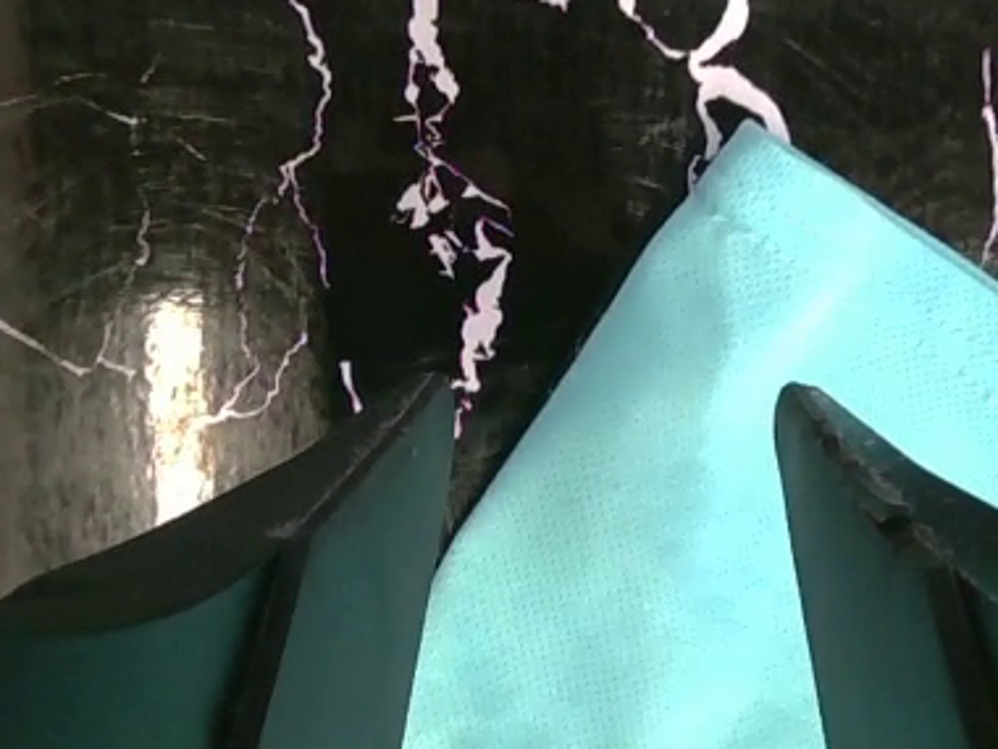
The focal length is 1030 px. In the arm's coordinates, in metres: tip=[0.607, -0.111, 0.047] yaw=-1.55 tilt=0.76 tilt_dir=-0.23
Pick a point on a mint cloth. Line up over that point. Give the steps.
Mint cloth: at (613, 726)
Where the gripper would land: (576, 358)
Gap right in the picture ~ 0.007 m
Gap up in the picture ~ -0.067 m
Picture right, in the arm's axes = (cos(yaw), sin(yaw)) = (cos(-1.55), sin(-1.55)) = (0.021, -1.000)
Picture up, in the arm's axes = (-sin(yaw), cos(yaw)) = (1.000, 0.021)
Move = gap right * picture right + gap up * picture up = 0.007 * (0.021, -1.000) + (-0.067) * (1.000, 0.021) = (-0.067, -0.008) m
Goal = tip + move = (0.607, -0.111) + (-0.067, -0.008) = (0.540, -0.119) m
Distance to move = sqrt((-0.067)**2 + (-0.008)**2) = 0.067 m
Lined up to begin with (within 0.02 m)? 0.067 >= 0.02, so no
